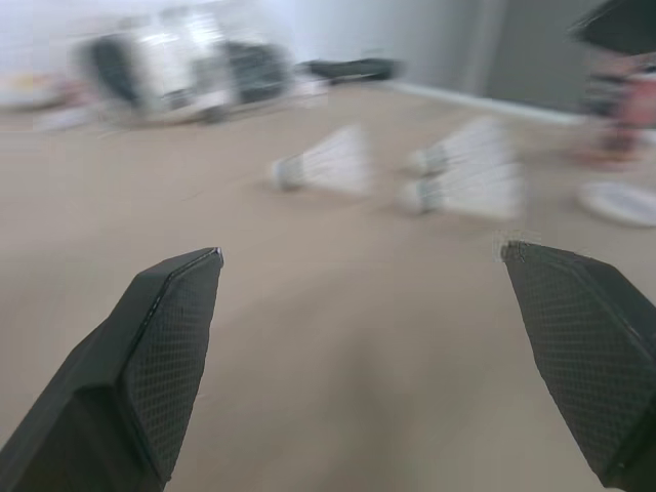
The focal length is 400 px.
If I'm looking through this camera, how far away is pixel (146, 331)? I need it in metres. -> 0.063 m.
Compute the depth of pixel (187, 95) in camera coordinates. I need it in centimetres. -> 50.8 cm.
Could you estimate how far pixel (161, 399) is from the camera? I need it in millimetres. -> 66 mm.
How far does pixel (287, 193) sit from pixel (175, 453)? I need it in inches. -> 10.7 in.
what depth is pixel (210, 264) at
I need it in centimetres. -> 9.4 cm.
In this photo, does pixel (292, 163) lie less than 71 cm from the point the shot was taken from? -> Yes.
